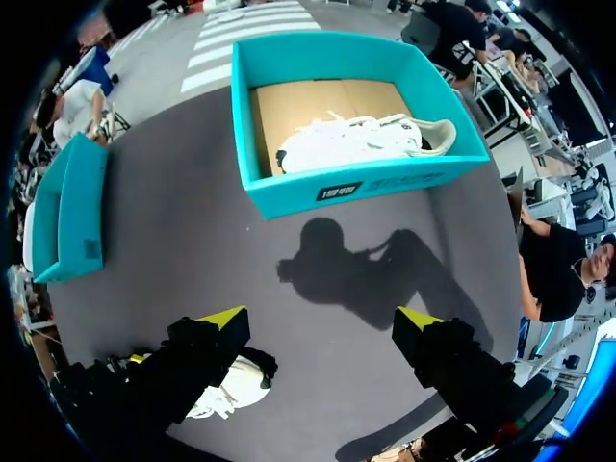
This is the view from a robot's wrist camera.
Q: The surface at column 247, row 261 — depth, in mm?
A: 299 millimetres
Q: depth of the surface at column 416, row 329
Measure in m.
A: 0.081 metres
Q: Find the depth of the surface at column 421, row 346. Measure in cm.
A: 7.5 centimetres
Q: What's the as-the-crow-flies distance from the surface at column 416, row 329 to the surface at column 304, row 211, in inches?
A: 10.4 inches
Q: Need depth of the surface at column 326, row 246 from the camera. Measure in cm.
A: 31.9 centimetres
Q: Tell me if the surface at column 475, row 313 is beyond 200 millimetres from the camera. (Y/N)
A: Y
